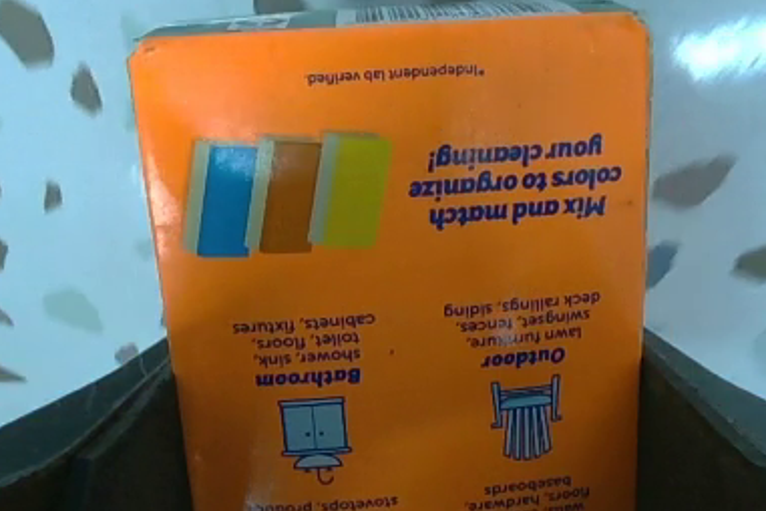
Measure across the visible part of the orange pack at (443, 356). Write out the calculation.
Physical span: about 6.7 cm
Opposite edges: (173, 356), (640, 356)
Span in the image = 640 - 173 = 467 px
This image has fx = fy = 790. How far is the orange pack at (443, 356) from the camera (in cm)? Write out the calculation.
Depth = focal length * physical span / span in the image = 790 * 6.7 / 467 = 11.3 cm
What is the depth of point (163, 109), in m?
0.101
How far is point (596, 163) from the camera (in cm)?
10.6
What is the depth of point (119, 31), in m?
0.200
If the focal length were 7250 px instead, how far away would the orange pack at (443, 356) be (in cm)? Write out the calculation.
Depth = focal length * physical span / span in the image = 7250 * 6.7 / 467 = 104.0 cm
